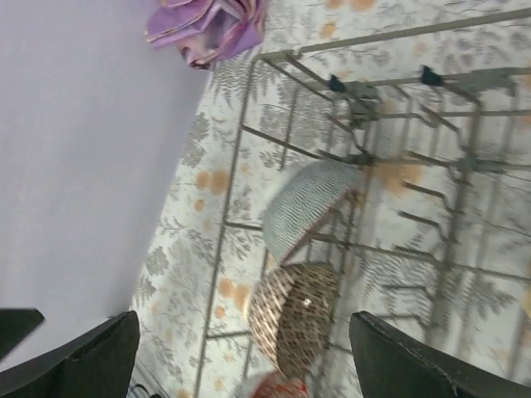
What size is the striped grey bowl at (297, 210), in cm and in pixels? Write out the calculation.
Actual size ≈ 9.5 cm
Edges: (265, 244), (340, 163)
Apparent size = √((340 - 265)² + (244 - 163)²) = 110 px
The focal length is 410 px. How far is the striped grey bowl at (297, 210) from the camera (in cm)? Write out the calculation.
Depth = focal length × actual size / apparent size = 410 × 9.5 / 110 = 35.4 cm
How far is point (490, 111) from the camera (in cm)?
37.1
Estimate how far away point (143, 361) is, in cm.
12.6
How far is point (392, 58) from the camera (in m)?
0.440
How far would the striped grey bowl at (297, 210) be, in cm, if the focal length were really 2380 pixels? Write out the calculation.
Depth = focal length × actual size / apparent size = 2380 × 9.5 / 110 = 205.5 cm
